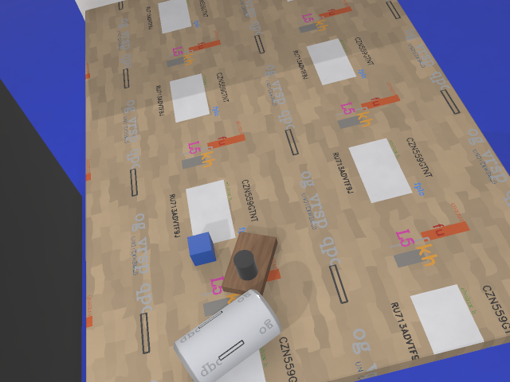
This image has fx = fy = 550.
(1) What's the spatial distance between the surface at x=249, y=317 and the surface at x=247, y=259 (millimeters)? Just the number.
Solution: 89
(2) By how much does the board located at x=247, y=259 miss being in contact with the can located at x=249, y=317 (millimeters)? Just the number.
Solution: 11
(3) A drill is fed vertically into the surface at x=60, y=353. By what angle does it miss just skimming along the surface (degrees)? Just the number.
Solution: 0
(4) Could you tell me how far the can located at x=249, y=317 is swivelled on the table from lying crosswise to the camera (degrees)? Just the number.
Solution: 34
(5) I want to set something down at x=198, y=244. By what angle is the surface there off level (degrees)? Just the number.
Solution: 0
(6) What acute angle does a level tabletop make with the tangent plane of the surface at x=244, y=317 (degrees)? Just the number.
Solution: 9
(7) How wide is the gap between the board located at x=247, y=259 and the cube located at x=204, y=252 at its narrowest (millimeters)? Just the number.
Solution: 25
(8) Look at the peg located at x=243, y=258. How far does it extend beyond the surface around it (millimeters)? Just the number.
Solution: 35
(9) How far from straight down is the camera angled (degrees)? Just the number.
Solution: 38
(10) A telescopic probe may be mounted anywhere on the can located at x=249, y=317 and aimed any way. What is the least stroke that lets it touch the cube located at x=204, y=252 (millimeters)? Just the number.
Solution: 89
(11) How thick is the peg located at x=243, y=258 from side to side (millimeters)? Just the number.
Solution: 27
